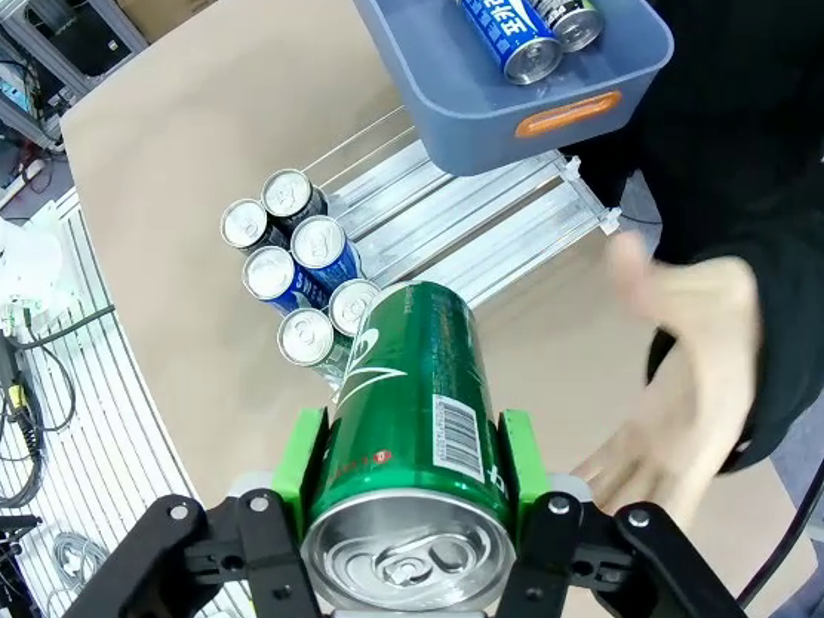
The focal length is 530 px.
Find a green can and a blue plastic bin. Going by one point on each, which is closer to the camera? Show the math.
Green can: pixel (408, 535), depth ≈ 10.1 cm
Blue plastic bin: pixel (480, 122), depth ≈ 32.2 cm
Compare the depths: 10.1 < 32.2
Answer: green can
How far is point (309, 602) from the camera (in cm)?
7.6
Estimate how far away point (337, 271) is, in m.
0.51
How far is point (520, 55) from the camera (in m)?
0.37
